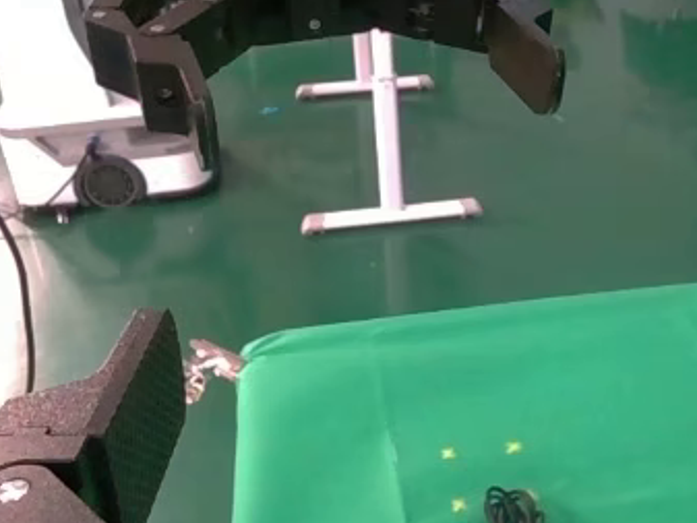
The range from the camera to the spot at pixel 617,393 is 85.9 centimeters.
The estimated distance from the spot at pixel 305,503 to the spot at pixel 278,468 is 5.0 centimeters.
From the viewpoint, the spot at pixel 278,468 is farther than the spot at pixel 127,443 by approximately 68.5 centimeters.
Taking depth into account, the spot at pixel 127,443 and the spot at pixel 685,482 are 72.8 centimeters apart.
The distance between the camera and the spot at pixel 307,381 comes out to 90.9 centimeters.
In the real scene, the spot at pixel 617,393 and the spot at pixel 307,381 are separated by 30.6 centimeters, point to point.
